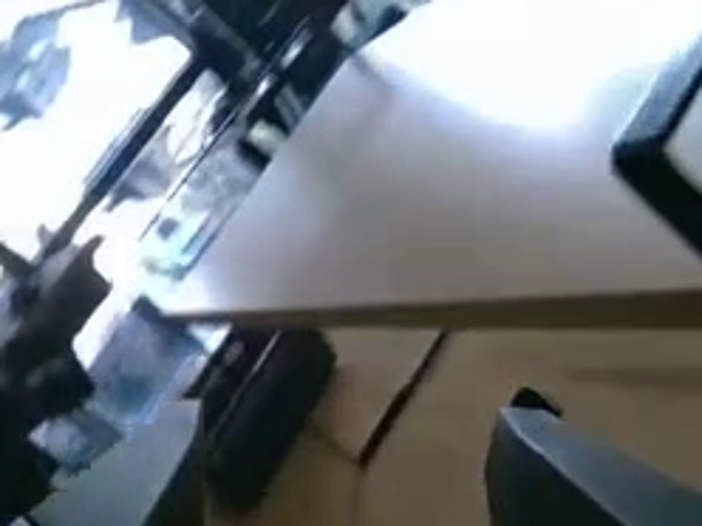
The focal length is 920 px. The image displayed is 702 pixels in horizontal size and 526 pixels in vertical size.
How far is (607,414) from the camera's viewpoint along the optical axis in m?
0.410

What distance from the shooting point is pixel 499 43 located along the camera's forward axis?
358mm

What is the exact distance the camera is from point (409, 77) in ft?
1.427

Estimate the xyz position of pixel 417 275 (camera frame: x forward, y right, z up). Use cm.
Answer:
(26.4, 1.8, -0.4)

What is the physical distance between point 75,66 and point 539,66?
10.190 ft

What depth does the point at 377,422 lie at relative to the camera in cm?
56.2

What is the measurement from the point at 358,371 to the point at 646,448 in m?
0.282

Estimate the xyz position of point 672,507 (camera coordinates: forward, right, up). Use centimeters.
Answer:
(8.0, 2.7, -2.1)

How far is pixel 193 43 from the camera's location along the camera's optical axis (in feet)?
10.591

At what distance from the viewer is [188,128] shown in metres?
3.320

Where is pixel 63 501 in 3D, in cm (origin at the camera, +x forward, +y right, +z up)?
(7.5, -2.4, -2.0)

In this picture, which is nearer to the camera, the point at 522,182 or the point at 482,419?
the point at 522,182

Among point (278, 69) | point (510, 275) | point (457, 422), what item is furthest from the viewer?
point (278, 69)

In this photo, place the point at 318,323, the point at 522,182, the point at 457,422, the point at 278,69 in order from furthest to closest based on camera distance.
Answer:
the point at 278,69 → the point at 457,422 → the point at 318,323 → the point at 522,182

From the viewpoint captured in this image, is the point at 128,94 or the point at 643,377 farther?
the point at 128,94

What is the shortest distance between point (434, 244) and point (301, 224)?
0.141m

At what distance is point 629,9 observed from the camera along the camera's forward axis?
0.906 ft

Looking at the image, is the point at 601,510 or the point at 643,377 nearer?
the point at 601,510

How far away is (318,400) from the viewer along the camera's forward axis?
2.156 feet

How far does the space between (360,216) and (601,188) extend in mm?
138

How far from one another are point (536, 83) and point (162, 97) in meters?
3.125

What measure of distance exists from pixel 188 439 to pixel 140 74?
3305mm

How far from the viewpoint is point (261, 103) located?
3268 millimetres
